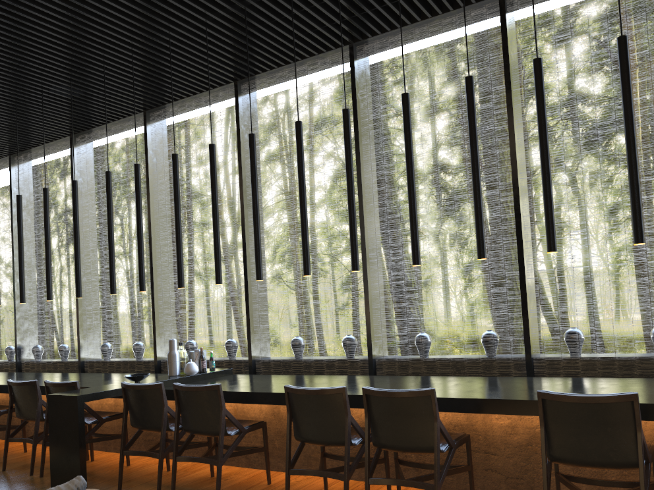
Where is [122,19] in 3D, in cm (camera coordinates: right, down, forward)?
(-181, -199, 531)

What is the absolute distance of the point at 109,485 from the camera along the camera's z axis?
4547 mm

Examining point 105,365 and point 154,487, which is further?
point 105,365

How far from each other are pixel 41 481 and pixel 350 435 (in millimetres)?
2957

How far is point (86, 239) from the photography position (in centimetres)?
809

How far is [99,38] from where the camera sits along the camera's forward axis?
5.58 m

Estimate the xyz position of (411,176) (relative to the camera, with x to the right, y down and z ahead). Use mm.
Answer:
(607, -495, 4252)

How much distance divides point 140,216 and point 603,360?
4.37 m

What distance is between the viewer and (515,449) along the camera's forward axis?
3712 millimetres

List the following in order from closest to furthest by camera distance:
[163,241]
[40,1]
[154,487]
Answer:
[154,487] < [40,1] < [163,241]

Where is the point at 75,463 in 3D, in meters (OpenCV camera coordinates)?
(-1.90, 1.65, 4.32)

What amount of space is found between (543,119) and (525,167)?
1.55 meters

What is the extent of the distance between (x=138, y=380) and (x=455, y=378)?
271 centimetres

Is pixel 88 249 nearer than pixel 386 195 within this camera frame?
No

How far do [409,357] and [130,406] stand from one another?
2522mm

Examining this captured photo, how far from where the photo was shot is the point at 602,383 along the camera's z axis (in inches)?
151

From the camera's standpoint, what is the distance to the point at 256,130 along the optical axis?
695 cm

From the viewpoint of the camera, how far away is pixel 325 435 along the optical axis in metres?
3.62

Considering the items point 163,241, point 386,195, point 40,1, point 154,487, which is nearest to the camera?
point 154,487

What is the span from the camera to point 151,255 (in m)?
7.31

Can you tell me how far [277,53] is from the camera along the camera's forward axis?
6.08 metres

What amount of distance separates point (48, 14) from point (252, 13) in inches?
68.6
